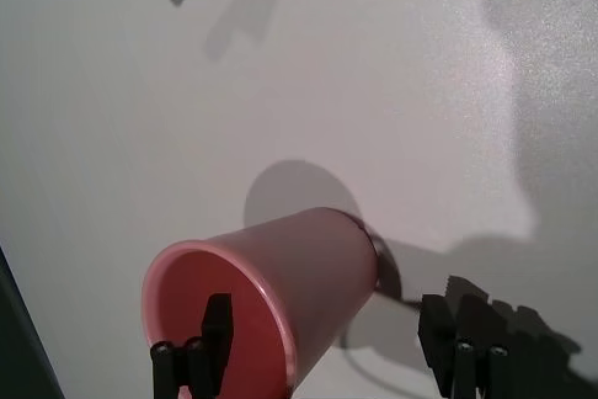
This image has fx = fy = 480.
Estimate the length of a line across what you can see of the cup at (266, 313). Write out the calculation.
Real size ≈ 9.5 cm
Edges: (149, 343), (376, 286)
Size in pixels = √((376 - 149)² + (343 - 286)²) = 234 px
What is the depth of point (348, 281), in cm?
18.6
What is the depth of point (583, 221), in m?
0.17
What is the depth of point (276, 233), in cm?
17.8
